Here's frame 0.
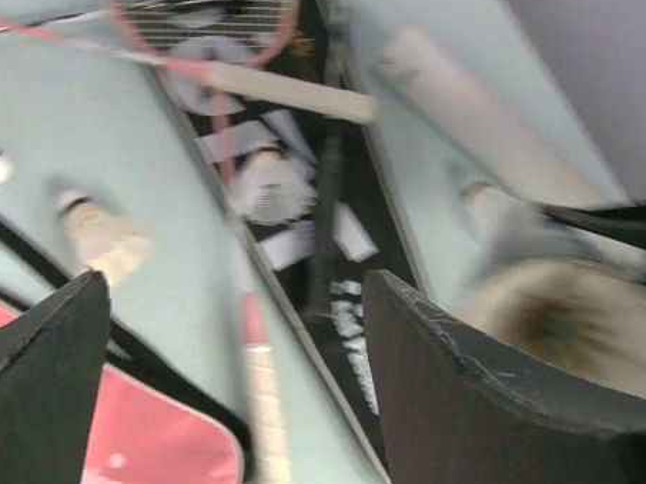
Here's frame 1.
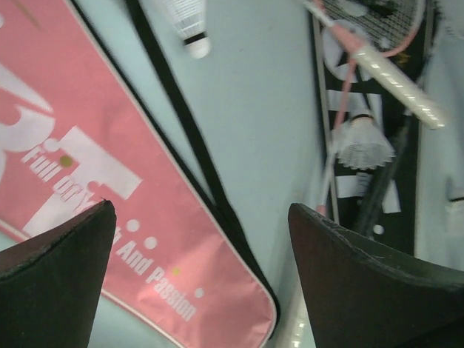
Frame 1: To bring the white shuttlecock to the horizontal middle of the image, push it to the left.
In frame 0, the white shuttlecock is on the left.
